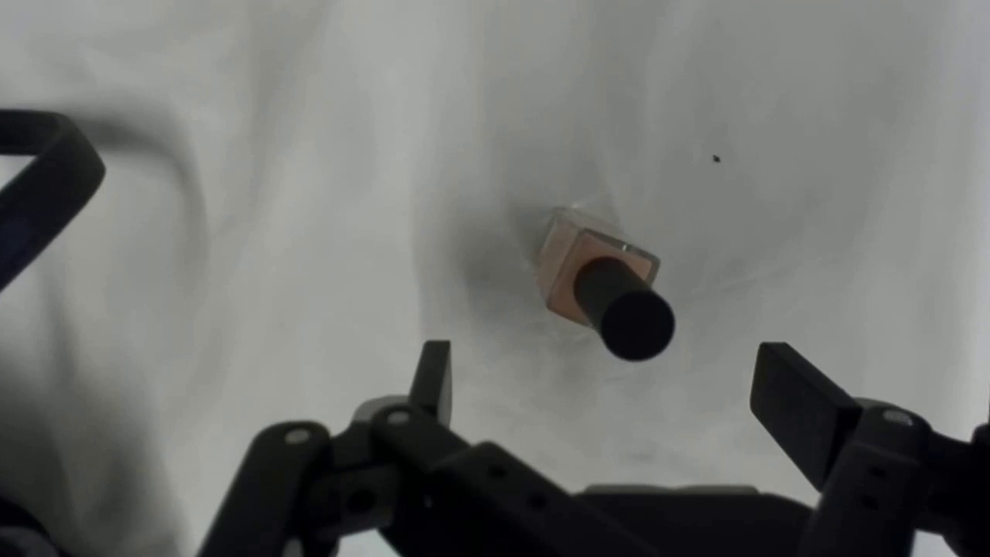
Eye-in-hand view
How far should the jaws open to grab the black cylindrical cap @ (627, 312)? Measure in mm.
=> about 16 mm
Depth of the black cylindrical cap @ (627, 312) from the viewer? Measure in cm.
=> about 13 cm
